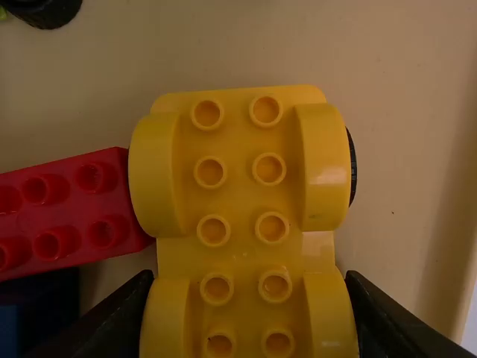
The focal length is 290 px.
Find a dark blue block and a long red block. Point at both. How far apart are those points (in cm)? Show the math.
Dark blue block: pixel (41, 314), depth ~ 8.2 cm
Long red block: pixel (68, 209), depth ~ 8.4 cm
Offset across the image ~ 3.0 cm
Depth offset = 8.4 - 8.2 = 0.2 cm
Total distance = sqrt(offset across the image**2 + depth offset**2) = sqrt(3.0**2 + 0.2**2) = 3.0 cm
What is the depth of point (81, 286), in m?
0.104
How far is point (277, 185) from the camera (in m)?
0.078
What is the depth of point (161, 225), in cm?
7.7
